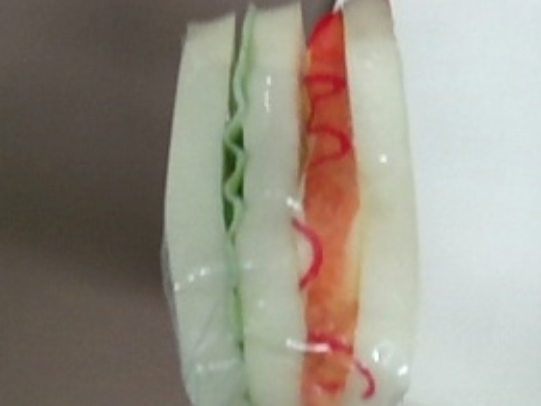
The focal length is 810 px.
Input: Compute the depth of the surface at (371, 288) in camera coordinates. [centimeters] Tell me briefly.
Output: The surface at (371, 288) lies at roughly 13.9 centimeters from the camera.
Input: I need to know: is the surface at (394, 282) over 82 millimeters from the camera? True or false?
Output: True.
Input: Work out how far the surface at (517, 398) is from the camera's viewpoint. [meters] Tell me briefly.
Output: The depth of the surface at (517, 398) is 0.429 meters.
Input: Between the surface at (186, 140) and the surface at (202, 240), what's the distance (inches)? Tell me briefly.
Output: A string stretched from the surface at (186, 140) to the surface at (202, 240) would measure 0.8 inches.
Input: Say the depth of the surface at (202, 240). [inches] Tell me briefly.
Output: The distance from the camera to the surface at (202, 240) is 5.9 inches.
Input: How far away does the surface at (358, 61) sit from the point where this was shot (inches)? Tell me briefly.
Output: The distance between the lens and the surface at (358, 61) is 6.2 inches.
